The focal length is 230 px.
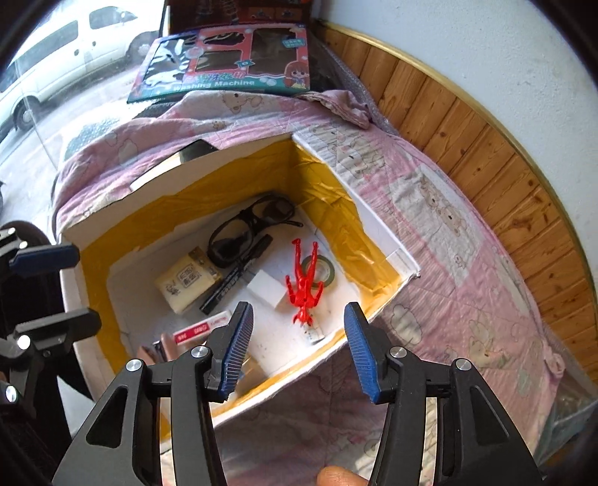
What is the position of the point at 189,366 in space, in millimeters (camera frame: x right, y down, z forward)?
(-35, 39, 63)

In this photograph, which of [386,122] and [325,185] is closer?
[325,185]

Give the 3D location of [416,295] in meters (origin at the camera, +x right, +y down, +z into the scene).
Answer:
(0.192, 0.075, 0.325)

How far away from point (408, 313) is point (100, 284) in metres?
0.435

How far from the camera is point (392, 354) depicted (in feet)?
0.232

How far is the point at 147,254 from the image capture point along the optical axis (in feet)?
0.900

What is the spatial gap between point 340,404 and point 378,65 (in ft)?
2.442

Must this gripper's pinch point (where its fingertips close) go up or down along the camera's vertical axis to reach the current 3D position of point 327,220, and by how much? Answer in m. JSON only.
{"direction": "up", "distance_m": 0.072}

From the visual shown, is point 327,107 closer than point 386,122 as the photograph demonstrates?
Yes

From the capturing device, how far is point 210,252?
0.936 feet

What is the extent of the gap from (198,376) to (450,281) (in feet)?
1.403

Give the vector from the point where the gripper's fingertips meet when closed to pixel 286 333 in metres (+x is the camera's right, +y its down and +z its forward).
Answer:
(-0.013, 0.068, 0.139)

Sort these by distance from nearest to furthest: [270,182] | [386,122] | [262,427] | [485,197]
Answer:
[262,427] < [270,182] < [485,197] < [386,122]

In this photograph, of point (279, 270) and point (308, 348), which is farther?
point (279, 270)

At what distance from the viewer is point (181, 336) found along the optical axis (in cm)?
21.3

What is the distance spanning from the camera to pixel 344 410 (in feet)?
0.753

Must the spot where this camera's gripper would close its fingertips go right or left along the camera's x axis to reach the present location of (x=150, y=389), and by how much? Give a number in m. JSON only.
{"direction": "left", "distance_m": 0.052}

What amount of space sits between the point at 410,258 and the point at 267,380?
0.638 feet

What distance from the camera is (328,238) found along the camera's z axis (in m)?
0.312

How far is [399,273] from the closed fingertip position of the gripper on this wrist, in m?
0.141

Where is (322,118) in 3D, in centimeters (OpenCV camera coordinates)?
(6.6, -32.2, 50.9)

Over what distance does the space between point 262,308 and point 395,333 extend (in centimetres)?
18.9

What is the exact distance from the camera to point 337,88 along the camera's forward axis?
57.1cm

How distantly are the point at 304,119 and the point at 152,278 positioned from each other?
473 millimetres

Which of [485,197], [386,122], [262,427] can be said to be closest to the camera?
[262,427]

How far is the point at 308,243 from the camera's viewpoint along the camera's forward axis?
32.8 cm

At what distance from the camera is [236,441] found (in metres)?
0.190
